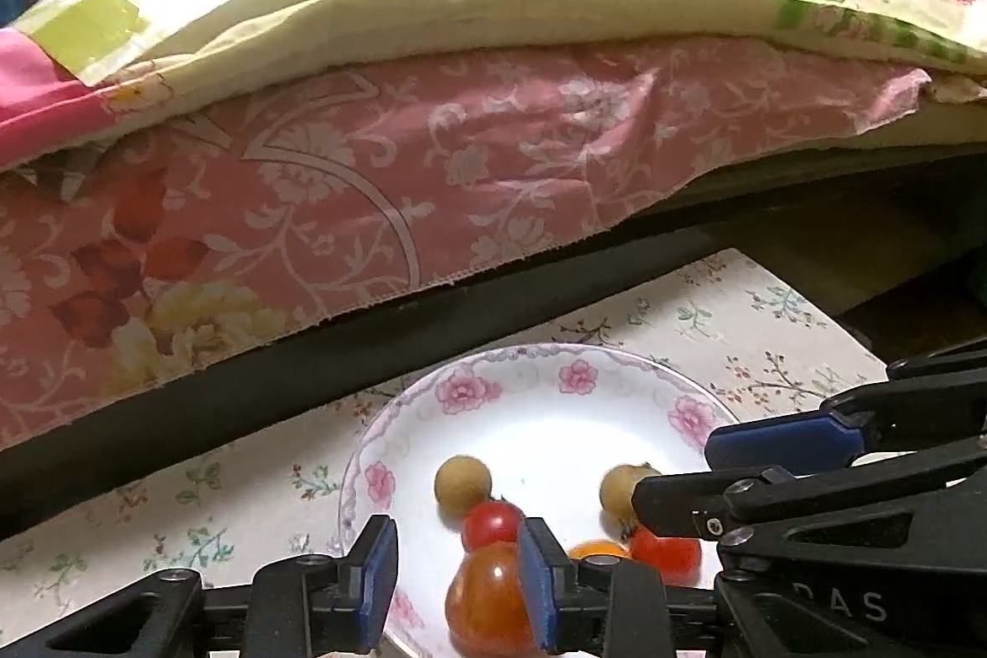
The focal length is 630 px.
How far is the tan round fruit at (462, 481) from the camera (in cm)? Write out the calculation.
True size: about 2.6 cm
Edges: (437, 500), (485, 466)
Apparent size = sqrt((485 - 437)^2 + (500 - 466)^2) = 59 px
Depth = focal length * true size / apparent size = 630 * 2.6 / 59 = 27.8 cm
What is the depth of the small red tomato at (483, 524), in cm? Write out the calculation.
True size: about 2.5 cm
Edges: (461, 530), (522, 516)
Apparent size = sqrt((522 - 461)^2 + (530 - 516)^2) = 63 px
Depth = focal length * true size / apparent size = 630 * 2.5 / 63 = 25.0 cm
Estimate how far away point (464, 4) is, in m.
0.280
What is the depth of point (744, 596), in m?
0.093
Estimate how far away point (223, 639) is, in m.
0.099
